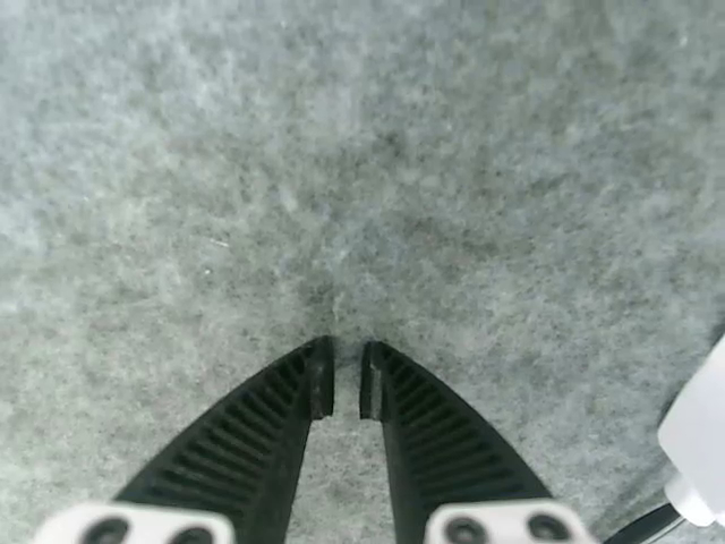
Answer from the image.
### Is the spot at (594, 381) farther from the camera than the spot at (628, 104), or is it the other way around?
spot at (594, 381)

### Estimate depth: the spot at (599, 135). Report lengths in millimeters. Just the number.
102

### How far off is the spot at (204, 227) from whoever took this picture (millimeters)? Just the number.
110

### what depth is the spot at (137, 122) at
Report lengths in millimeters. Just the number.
101

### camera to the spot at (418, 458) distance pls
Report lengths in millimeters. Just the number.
90

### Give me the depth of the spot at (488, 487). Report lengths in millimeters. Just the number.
83

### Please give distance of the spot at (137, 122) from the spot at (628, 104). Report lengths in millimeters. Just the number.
96

